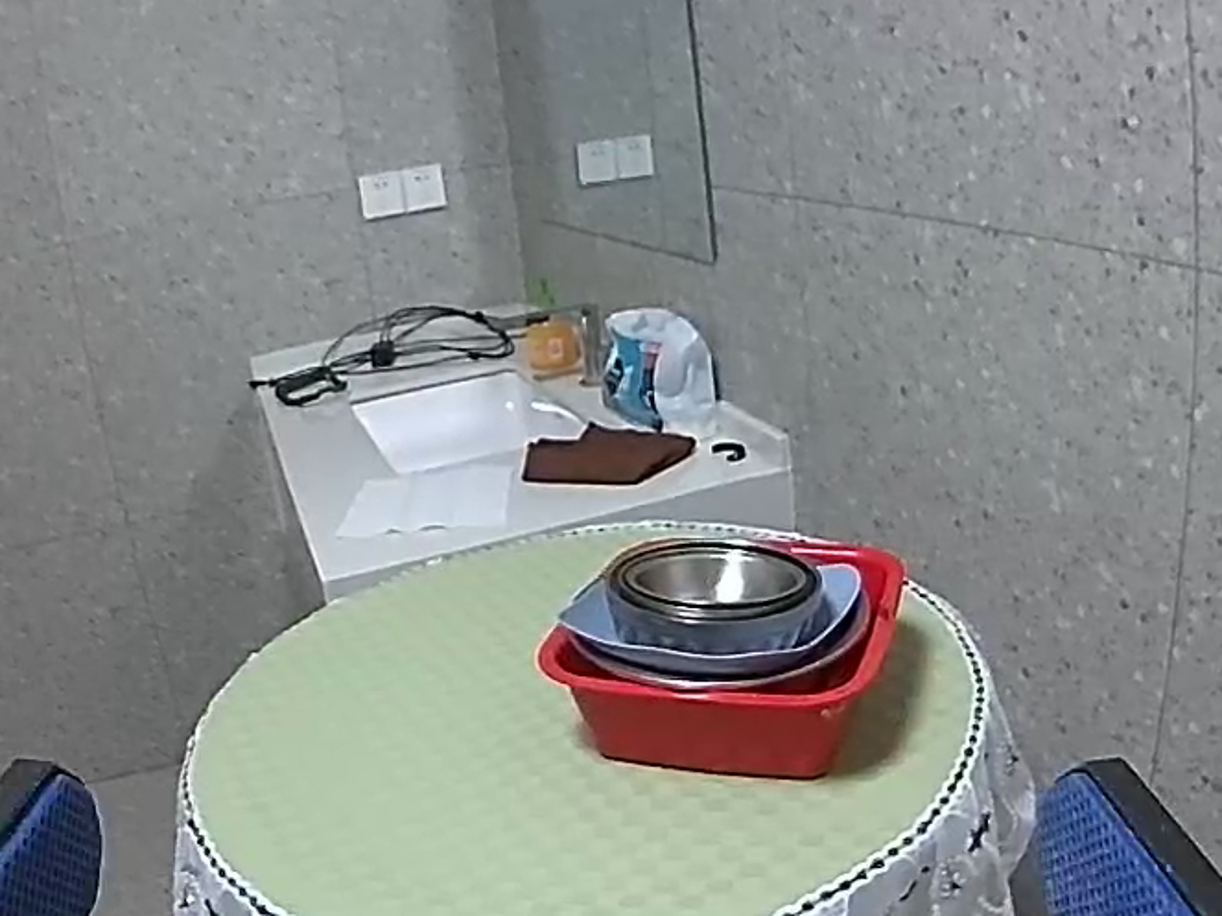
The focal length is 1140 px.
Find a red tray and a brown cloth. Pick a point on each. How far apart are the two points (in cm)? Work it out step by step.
Red tray: at (725, 728), depth ≈ 68.6 cm
Brown cloth: at (611, 454), depth ≈ 150.6 cm
Difference in the image plane ≈ 16.9 cm
Depth difference = 150.6 - 68.6 = 82.0 cm
Total distance = √(difference in the image plane² + depth difference²) = √(16.9² + 82.0²) = 83.7 cm
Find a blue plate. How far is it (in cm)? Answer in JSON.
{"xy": [611, 629], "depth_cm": 72.5}
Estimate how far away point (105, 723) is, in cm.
233.6
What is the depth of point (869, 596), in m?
0.782
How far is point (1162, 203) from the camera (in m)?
0.747
